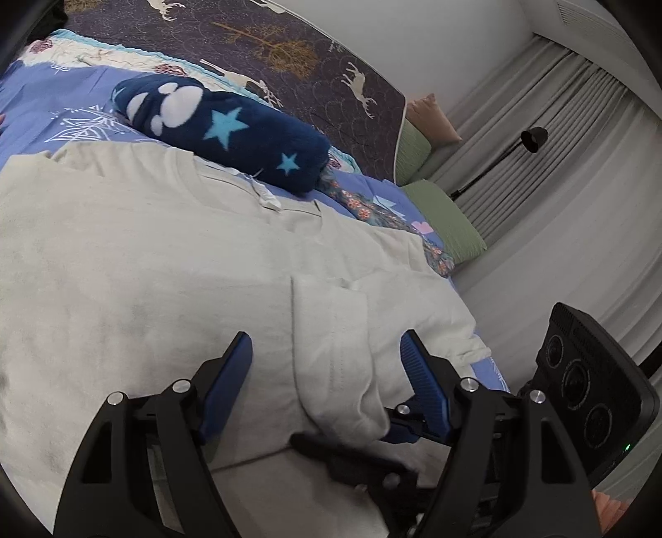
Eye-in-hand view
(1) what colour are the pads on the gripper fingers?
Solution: Blue
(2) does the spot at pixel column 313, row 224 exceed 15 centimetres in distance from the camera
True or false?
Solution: True.
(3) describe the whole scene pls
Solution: A black gripper is over a light-coloured shirt spread on a bed, with part of the fabric folded over between its fingers. Behind the shirt are a rolled-up dark fabric with star shapes, patterned bedding, a dark headboard-like panel with animal and tree designs, and some green and pinkish cushions. Grey curtains and a black lamp-like fixture are on the right, along with a black device with round lenses in the foreground.
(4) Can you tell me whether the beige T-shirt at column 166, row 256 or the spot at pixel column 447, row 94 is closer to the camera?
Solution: The beige T-shirt at column 166, row 256, I think.
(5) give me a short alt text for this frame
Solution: A two-fingered gripper reaches over a pale shirt laid out on a bed.
